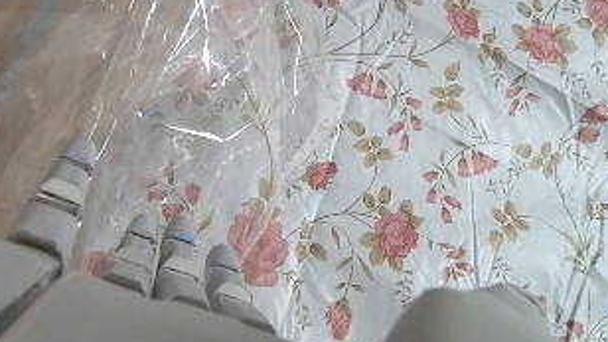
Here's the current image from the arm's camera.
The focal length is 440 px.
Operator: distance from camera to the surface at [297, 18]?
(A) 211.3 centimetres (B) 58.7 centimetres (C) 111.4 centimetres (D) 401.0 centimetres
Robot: (B) 58.7 centimetres
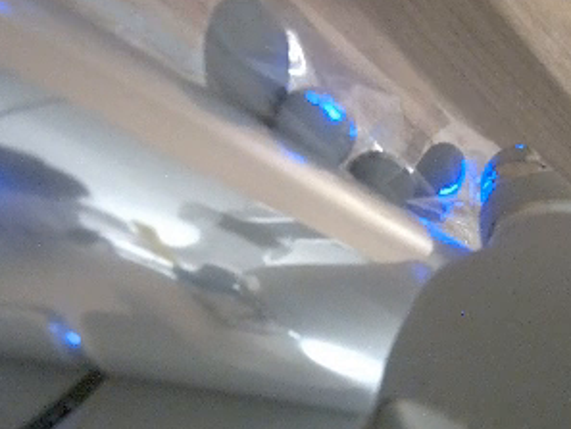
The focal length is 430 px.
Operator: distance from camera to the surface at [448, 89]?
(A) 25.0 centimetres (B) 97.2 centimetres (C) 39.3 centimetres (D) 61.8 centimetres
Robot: (A) 25.0 centimetres
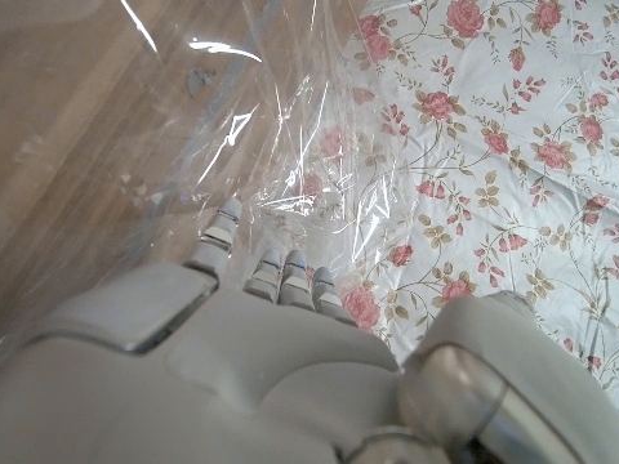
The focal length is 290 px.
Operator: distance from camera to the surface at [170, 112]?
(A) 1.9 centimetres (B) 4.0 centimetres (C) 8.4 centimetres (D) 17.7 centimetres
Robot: (D) 17.7 centimetres
